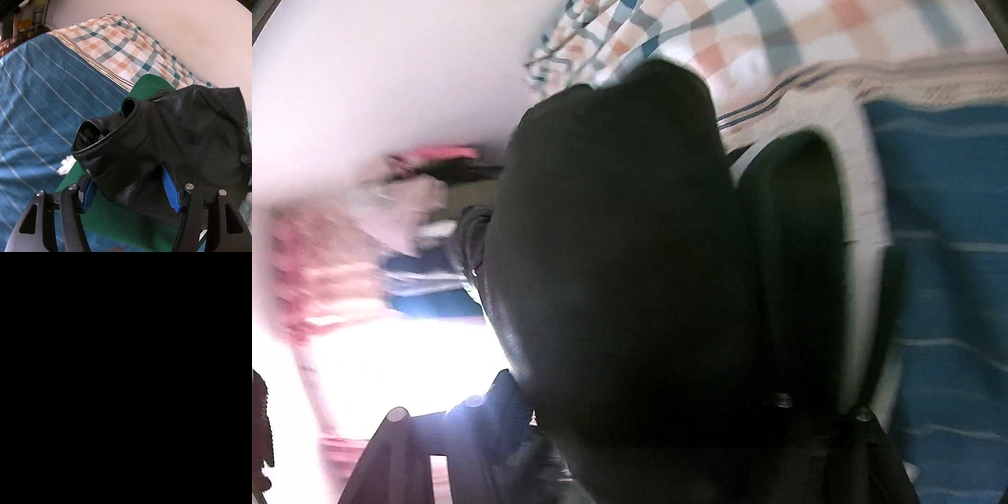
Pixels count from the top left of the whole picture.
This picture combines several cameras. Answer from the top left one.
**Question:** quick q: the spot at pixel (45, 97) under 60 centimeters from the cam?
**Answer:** Yes

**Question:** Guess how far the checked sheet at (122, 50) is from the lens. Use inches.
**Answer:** Around 16.8 inches

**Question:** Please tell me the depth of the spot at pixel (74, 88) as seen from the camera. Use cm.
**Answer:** Around 27.8 centimeters

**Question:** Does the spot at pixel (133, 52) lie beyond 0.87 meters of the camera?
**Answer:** No

